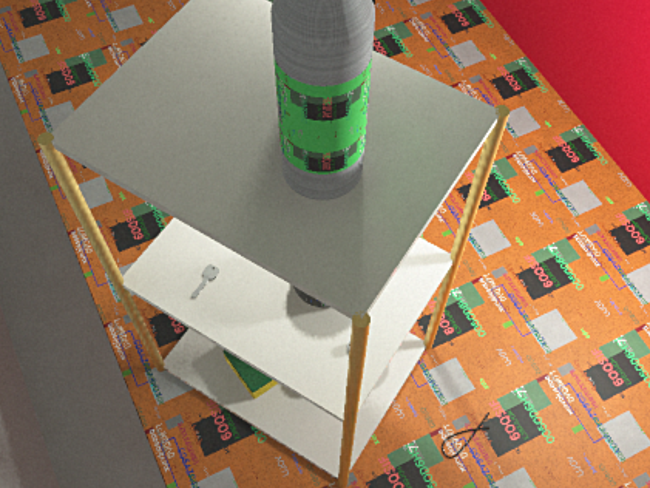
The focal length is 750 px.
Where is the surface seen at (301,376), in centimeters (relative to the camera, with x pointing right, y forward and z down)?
(-2.8, 90.7, 16.1)

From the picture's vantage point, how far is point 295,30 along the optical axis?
52.5cm

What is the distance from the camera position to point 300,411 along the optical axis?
118.3cm

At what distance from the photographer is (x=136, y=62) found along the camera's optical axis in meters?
0.773

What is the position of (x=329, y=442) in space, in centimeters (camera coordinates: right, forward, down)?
(0.7, 115.7, 31.0)

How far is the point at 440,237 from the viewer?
1.364 meters

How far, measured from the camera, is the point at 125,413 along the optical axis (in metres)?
1.904

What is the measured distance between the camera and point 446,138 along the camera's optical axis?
2.382ft

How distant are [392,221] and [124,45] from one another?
1117 mm

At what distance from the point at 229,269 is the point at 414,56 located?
2.658 feet

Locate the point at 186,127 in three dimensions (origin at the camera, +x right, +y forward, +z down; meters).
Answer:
(-0.134, 0.730, -0.113)

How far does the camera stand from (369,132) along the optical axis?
729mm

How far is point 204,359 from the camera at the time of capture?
1.228m

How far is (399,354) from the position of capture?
4.047 ft
